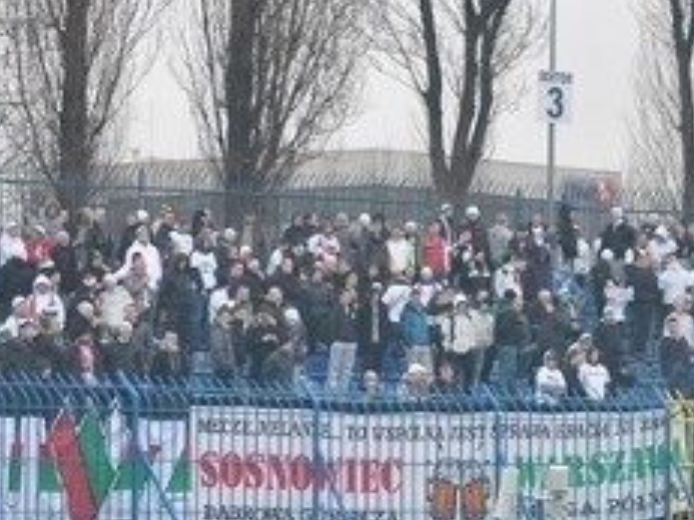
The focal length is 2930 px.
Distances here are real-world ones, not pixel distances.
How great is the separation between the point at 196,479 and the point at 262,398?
1.18 meters

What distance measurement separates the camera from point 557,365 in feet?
123

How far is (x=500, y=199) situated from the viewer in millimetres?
45976

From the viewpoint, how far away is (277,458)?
104 ft

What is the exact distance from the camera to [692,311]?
42.1 m

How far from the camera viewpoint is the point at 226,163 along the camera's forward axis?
48839 mm

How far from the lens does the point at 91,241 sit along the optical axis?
124ft

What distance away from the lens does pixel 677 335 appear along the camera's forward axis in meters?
39.2

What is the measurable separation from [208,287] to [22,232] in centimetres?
249

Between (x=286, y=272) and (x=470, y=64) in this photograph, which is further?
(x=470, y=64)

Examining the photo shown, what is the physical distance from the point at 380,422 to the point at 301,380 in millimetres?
1514

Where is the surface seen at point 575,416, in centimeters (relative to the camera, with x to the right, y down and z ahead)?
(262, 179, 3368)

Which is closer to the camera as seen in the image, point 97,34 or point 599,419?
point 599,419

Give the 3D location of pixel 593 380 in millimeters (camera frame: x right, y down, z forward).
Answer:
(3063, 1495, 36466)

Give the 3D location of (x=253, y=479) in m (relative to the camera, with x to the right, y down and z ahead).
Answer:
(-1.00, 2.36, 31.47)

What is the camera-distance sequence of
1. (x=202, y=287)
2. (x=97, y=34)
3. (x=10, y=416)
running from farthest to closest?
(x=97, y=34) → (x=202, y=287) → (x=10, y=416)

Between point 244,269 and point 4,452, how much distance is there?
7999 mm

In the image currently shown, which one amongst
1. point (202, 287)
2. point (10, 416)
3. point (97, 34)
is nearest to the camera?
point (10, 416)

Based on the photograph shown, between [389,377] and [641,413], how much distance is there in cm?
462

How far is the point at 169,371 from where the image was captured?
34377mm

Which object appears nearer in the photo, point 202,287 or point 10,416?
point 10,416

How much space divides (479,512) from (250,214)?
1178 centimetres

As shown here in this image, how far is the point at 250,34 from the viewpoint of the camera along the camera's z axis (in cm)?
4863
